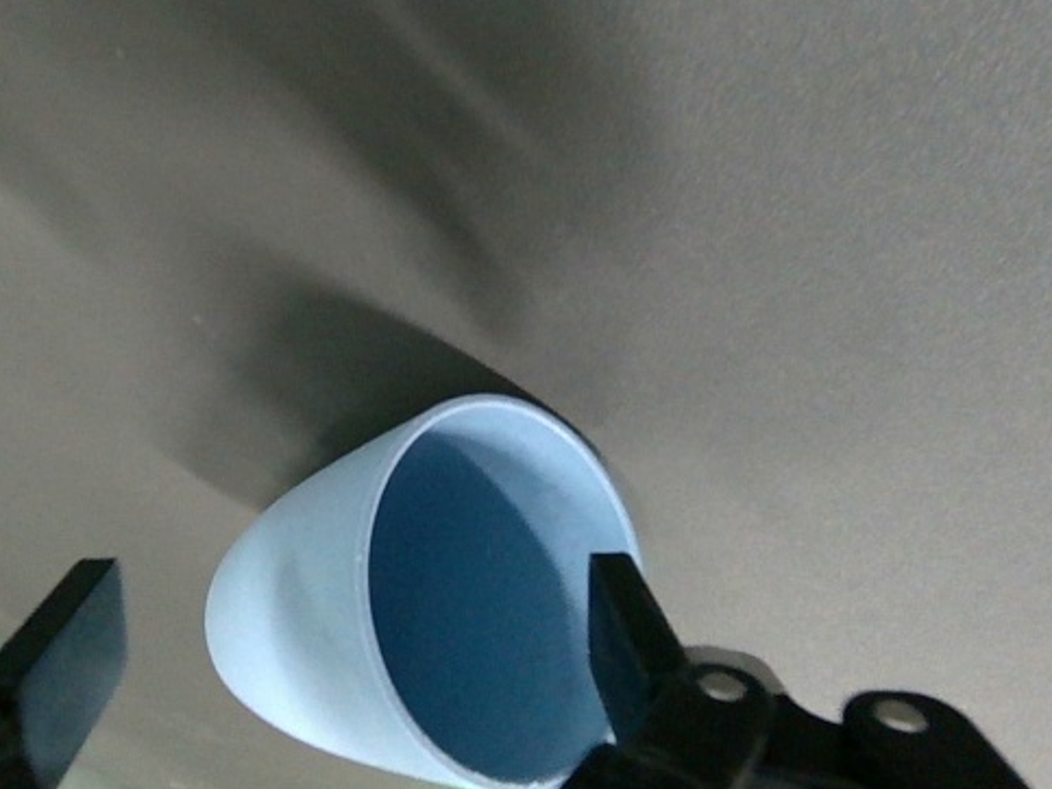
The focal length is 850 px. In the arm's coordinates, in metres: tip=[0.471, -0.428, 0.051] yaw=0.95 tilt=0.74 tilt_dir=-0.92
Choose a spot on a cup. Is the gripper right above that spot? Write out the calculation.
Cup: at (397, 613)
Spot straight below the gripper: (358, 614)
Gap right in the picture ≈ -0.002 m
Gap up in the picture ≈ -0.063 m
Picture right, in the arm's axes = (cos(yaw), sin(yaw)) = (cos(0.95), sin(0.95)) = (0.582, 0.813)
Picture up, in the arm's axes = (-sin(yaw), cos(yaw)) = (-0.813, 0.582)
Move = gap right × picture right + gap up × picture up = -0.002 × (0.582, 0.813) + (-0.063) × (-0.813, 0.582) = (0.050, -0.038) m
New position = tip + move = (0.471, -0.428) + (0.050, -0.038) = (0.521, -0.466) m
Distance to move = √(0.050² + (-0.038)²) = 0.063 m
Lined up (within 0.02 m)? 0.063 ≥ 0.02, so no
